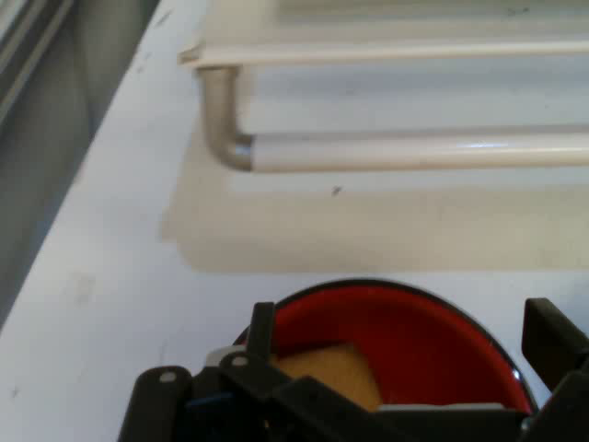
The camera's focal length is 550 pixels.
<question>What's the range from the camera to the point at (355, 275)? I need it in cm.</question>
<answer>34.7cm</answer>
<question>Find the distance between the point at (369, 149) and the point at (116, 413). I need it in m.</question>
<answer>0.198m</answer>
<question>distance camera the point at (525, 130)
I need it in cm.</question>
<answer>25.0cm</answer>
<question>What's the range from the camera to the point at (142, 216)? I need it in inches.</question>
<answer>14.8in</answer>
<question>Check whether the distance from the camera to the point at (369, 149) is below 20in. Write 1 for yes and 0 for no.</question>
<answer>1</answer>
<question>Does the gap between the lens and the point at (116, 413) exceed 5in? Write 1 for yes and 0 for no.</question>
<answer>1</answer>
